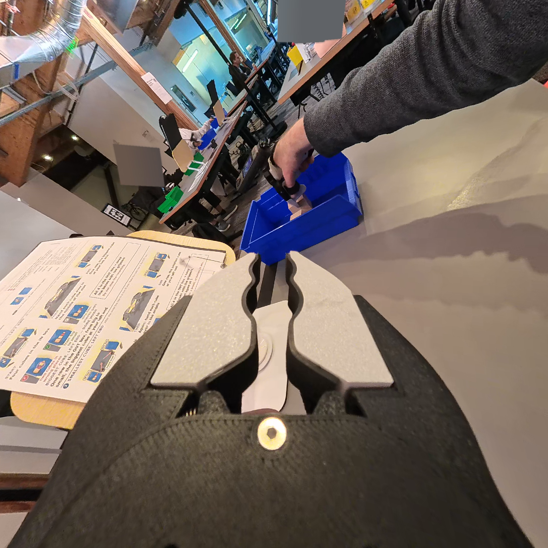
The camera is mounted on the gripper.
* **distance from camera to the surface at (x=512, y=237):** 12 in
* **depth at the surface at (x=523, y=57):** 10 in
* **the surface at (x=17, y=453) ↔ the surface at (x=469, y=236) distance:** 165 in
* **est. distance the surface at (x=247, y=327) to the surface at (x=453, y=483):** 2 in
